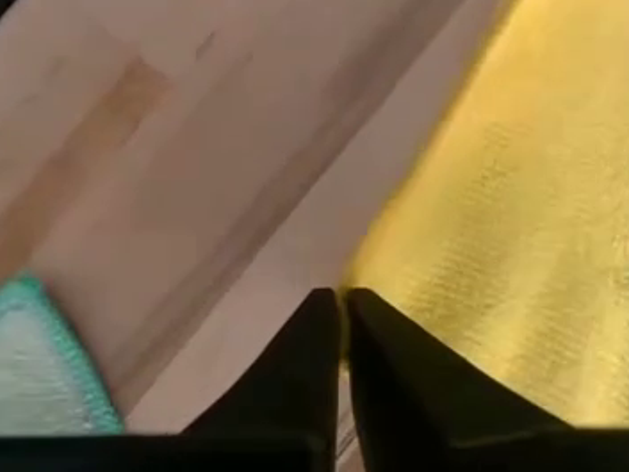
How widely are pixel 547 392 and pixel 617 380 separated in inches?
0.56

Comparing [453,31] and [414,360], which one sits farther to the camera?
[453,31]

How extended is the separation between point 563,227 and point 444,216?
0.083 ft

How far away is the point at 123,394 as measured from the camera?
13.1 cm

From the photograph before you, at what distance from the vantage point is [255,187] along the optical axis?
0.133m

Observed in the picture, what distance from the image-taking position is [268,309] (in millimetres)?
130

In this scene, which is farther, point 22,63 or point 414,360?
point 22,63

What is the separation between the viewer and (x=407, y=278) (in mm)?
128

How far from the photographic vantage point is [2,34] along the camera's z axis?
0.143 meters

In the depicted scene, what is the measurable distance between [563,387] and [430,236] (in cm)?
4.2

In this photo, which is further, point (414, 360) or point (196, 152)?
point (196, 152)

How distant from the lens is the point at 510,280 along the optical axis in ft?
0.415

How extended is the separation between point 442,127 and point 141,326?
0.083m

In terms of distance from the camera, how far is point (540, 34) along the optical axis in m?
0.132

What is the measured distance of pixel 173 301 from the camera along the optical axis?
0.132 m

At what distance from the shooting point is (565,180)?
0.128m

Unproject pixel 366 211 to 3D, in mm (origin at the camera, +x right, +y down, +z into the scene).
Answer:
(11, -6, 131)

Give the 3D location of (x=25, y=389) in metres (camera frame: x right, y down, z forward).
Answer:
(-0.067, 0.036, 0.132)

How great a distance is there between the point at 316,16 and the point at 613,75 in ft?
0.225

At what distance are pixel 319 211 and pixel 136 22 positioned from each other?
0.067m

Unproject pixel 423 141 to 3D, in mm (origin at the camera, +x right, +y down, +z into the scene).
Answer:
(24, -21, 131)
